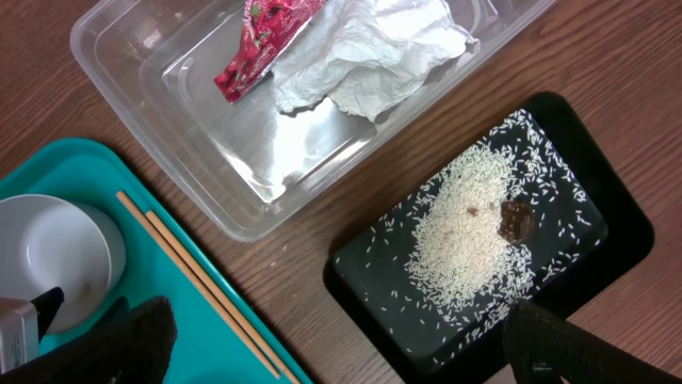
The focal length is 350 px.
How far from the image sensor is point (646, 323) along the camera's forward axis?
0.371m

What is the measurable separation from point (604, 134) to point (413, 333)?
28.2 centimetres

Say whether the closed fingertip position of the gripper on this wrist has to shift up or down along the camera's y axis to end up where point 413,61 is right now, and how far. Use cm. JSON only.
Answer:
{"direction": "up", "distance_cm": 14.1}

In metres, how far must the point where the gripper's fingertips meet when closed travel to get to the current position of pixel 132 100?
0.221

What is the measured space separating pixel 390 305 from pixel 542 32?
312 millimetres

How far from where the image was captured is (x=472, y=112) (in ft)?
1.123

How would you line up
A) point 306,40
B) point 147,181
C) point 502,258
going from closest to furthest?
point 306,40 → point 147,181 → point 502,258

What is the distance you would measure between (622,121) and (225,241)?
0.420 m

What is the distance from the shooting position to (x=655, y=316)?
1.217 ft

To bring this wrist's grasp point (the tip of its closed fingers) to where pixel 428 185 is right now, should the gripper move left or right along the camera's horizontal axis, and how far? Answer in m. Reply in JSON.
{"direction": "right", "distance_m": 0.090}

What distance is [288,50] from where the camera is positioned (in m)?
0.304

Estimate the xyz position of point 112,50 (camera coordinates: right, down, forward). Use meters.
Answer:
(-0.161, -0.100, 0.244)

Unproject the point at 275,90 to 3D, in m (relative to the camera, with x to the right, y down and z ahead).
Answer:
(-0.054, -0.087, 0.301)

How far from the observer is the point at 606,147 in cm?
35.1

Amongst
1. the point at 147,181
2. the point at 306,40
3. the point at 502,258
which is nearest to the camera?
the point at 306,40

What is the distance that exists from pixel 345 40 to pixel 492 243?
0.798ft

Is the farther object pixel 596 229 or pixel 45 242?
pixel 596 229

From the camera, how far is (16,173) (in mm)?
312

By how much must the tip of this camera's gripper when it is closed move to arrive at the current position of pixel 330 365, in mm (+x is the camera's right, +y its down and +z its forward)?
(-7, 147, 264)

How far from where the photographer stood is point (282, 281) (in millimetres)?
348

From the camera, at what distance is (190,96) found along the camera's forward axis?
1.059ft

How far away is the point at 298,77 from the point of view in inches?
11.21

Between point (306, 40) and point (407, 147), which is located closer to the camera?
point (306, 40)

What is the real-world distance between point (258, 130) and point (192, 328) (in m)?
0.208

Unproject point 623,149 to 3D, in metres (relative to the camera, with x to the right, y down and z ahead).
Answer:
(0.295, -0.042, 0.352)

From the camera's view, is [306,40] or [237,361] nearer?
[306,40]

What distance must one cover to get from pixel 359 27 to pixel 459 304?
28.2cm
